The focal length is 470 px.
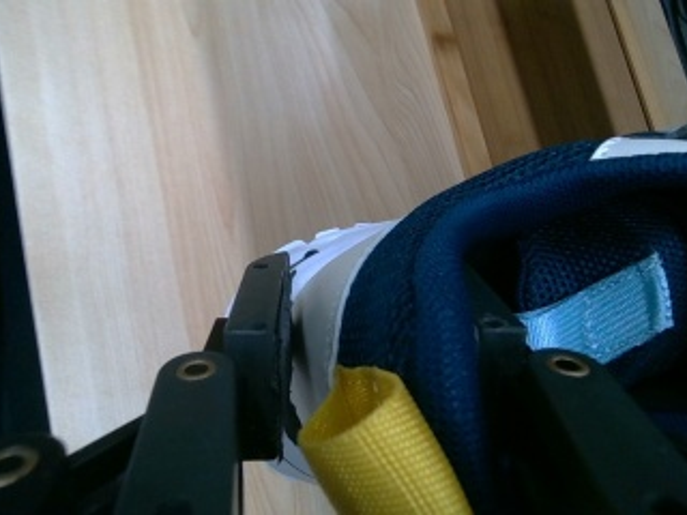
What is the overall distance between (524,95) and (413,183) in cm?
14.0

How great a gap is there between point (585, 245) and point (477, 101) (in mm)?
330

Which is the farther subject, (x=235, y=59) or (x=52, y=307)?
(x=235, y=59)

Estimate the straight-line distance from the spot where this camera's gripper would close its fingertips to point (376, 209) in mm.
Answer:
237

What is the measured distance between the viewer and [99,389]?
263mm

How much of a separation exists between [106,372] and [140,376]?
20mm

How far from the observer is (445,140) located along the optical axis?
0.38 metres

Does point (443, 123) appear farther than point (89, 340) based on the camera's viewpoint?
Yes

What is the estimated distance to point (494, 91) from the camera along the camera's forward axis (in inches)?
15.65

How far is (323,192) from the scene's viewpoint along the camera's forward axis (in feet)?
1.09

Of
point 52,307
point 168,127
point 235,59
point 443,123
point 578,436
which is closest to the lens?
point 578,436

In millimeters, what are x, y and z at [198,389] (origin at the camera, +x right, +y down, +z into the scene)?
(-20, 18, 63)

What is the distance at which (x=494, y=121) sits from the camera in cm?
39.1

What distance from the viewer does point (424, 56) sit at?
0.39 m

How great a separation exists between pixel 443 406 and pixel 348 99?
32.2 centimetres

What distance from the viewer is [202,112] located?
1.036 ft

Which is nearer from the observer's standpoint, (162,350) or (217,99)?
(162,350)

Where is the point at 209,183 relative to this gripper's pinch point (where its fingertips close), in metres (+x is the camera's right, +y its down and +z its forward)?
(-0.092, -0.056, 0.195)

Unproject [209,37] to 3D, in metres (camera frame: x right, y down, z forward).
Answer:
(-0.096, -0.158, 0.327)

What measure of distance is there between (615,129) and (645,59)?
0.268 ft

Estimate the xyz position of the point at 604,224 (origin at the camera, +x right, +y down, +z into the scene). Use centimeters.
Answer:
(5.0, -0.6, 9.2)

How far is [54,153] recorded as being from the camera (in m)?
0.28

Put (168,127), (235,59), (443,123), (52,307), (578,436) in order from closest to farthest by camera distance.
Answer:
(578,436), (52,307), (168,127), (235,59), (443,123)

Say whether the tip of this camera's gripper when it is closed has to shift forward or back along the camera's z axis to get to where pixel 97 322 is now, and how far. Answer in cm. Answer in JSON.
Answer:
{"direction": "forward", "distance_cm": 15.7}

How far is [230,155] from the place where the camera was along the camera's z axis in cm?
31.7

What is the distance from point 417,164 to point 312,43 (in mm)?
122

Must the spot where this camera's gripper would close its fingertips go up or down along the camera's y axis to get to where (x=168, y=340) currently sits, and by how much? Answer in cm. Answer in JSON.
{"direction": "down", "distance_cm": 4.4}
